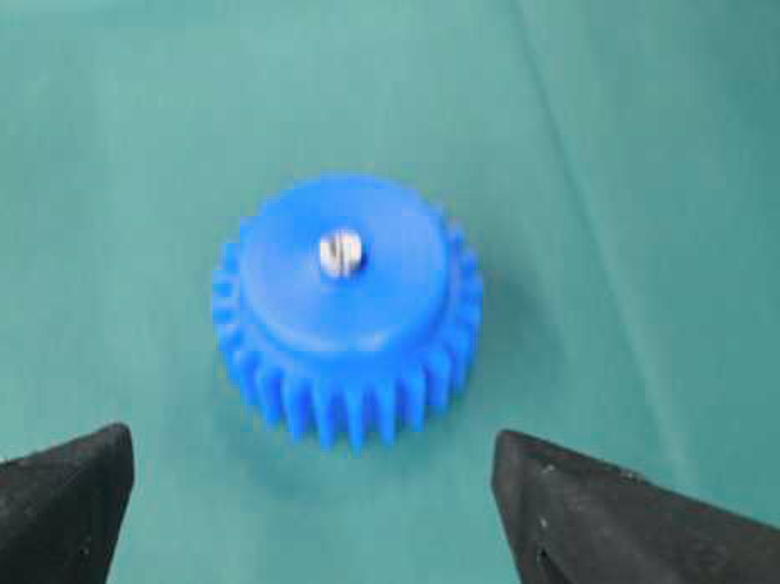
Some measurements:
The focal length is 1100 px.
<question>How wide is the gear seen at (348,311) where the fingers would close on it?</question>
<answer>7.7 cm wide.</answer>
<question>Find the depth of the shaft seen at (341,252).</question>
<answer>Somewhere near 30.2 cm.</answer>
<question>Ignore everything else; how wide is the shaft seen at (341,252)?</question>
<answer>I'd say 1.2 cm.</answer>
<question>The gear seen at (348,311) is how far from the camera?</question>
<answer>Depth: 29.8 cm.</answer>
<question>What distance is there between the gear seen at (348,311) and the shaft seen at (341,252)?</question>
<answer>Somewhere around 1.7 cm.</answer>
